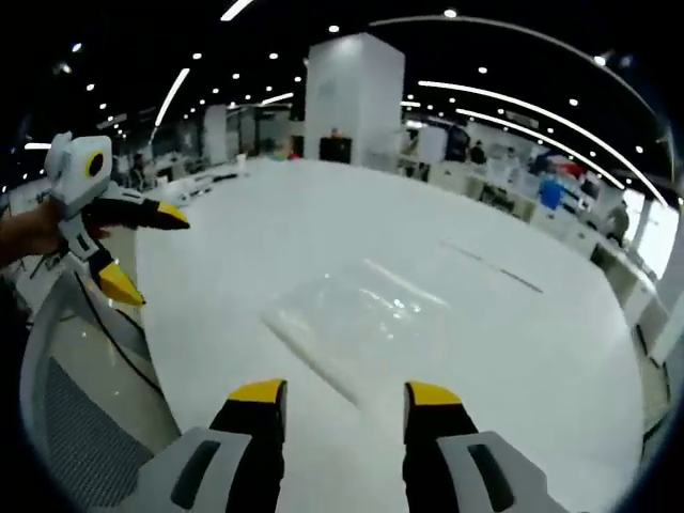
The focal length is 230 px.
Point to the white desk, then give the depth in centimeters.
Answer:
(513, 353), 23.7 centimeters

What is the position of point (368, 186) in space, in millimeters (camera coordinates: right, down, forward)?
(102, -342, 854)

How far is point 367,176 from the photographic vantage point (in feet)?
3.34

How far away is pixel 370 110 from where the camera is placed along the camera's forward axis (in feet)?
6.98

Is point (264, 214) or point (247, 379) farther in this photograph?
point (264, 214)

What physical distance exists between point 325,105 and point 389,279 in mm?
2783

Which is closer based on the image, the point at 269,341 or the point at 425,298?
the point at 269,341

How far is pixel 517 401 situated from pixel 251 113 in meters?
5.72

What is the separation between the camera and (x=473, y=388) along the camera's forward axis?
0.20m

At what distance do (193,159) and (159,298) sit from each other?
4.97 meters

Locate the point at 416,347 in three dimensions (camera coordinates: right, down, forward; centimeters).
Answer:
(8.9, 9.1, 25.3)

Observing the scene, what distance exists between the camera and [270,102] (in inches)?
153.24

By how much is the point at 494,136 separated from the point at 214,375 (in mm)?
6232

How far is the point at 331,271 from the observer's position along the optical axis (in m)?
0.37

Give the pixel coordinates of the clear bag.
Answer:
(357, 321)

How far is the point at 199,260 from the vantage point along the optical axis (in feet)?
1.23

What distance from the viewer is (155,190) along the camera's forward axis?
92.0 cm

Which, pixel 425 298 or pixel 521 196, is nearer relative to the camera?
pixel 425 298

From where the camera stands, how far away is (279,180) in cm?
89.1
